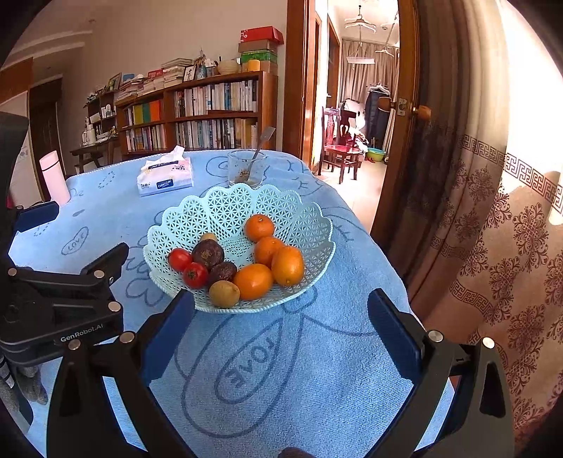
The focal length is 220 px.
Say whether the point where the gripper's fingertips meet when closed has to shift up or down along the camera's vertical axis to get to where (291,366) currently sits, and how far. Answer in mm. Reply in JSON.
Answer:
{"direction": "down", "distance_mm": 79}

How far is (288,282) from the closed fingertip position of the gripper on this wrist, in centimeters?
7.9

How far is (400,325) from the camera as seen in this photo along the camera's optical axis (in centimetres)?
7.4

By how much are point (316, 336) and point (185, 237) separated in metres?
0.204

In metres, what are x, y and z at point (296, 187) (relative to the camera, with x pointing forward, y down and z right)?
(0.430, -0.086, 0.034)

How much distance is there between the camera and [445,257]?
647 millimetres

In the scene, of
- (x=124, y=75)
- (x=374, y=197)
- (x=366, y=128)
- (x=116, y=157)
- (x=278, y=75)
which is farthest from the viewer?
(x=366, y=128)

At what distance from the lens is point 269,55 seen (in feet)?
3.273

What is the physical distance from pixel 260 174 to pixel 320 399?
1.250 feet

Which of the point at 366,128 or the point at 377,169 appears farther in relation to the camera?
the point at 366,128

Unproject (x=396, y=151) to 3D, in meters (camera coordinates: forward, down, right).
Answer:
(0.575, -0.249, 0.366)

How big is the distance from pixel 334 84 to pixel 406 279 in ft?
13.621

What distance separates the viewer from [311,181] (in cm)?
44.5

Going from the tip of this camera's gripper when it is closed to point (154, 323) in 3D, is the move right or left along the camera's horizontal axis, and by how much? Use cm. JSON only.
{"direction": "left", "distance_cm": 5.3}

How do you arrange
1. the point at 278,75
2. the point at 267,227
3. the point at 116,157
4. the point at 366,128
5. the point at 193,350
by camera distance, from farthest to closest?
the point at 366,128 → the point at 116,157 → the point at 278,75 → the point at 267,227 → the point at 193,350

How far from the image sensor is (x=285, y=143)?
4.612 ft

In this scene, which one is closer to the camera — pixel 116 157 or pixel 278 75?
pixel 278 75

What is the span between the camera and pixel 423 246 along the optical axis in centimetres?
87.9

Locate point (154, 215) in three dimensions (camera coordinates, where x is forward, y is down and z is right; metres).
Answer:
(0.343, -0.028, -0.224)

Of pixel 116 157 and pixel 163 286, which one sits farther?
pixel 116 157

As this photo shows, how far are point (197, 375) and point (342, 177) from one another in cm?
276.6

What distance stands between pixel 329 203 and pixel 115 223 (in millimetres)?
393

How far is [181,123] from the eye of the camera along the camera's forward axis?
1.395 meters

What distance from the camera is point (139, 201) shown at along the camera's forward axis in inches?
15.13

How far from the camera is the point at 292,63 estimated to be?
108.7 cm

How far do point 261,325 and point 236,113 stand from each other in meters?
1.319

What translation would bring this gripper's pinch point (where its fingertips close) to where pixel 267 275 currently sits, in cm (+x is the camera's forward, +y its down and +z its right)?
(8.3, 0.8, -1.2)
